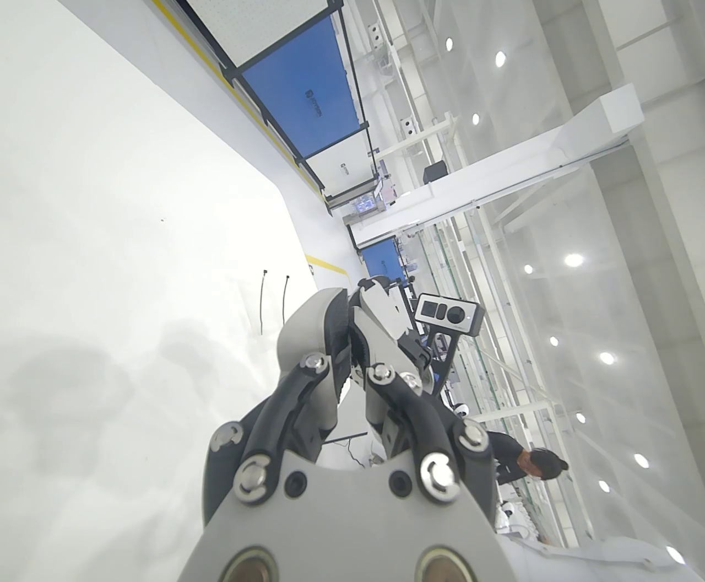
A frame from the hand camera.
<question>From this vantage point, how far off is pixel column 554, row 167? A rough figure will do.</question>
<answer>about 255 cm</answer>
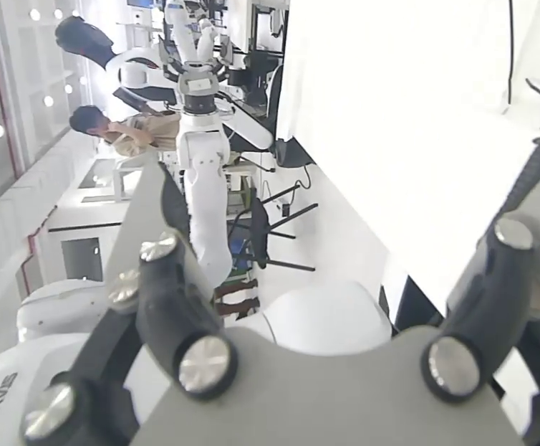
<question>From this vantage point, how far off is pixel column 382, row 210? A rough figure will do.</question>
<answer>about 39 cm</answer>
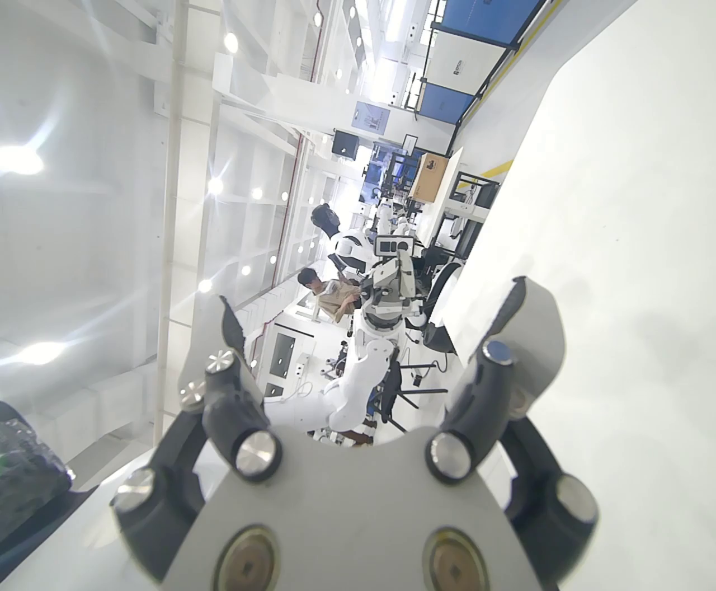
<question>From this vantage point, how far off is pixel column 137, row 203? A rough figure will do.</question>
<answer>about 309 cm</answer>
